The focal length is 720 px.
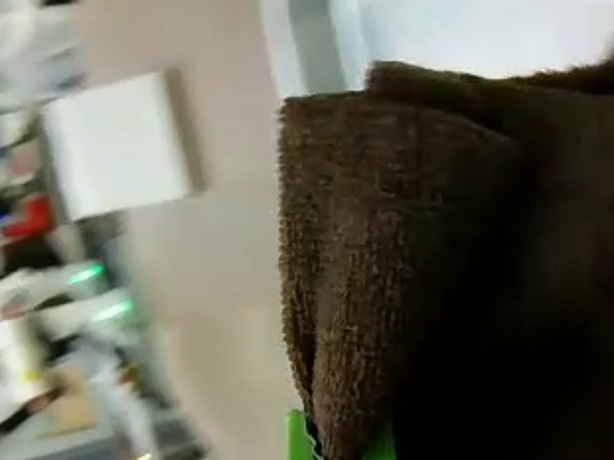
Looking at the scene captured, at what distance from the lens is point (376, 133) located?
115 mm

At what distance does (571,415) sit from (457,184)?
6.0 cm

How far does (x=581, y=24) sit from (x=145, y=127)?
0.44 meters

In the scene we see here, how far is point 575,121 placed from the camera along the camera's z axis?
125mm

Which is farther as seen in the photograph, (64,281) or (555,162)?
(64,281)

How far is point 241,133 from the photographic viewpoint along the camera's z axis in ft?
1.47

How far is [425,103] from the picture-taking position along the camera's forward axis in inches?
4.79

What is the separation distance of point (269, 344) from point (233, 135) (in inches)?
5.98

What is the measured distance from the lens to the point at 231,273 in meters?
0.55

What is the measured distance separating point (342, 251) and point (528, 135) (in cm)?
4.0

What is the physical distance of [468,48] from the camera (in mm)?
225

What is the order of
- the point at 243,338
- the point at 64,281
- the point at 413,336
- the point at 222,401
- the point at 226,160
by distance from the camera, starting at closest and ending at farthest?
the point at 413,336 < the point at 226,160 < the point at 243,338 < the point at 222,401 < the point at 64,281

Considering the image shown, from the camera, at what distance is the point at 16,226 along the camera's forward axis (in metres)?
2.31

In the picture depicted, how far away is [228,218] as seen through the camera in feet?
1.70

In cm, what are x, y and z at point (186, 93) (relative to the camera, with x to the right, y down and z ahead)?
(-9.0, -10.5, 53.9)

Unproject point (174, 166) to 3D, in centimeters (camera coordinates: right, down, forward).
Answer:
(-10.4, -5.1, 56.4)

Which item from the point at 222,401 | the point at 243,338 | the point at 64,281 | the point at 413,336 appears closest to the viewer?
the point at 413,336

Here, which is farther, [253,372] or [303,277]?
[253,372]

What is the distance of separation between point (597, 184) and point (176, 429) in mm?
2483

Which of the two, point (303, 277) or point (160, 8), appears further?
point (160, 8)

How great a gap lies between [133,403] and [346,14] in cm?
226.9

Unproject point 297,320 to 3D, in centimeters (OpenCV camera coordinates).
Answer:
(-0.2, 1.7, 13.2)

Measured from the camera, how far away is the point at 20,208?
2.33m
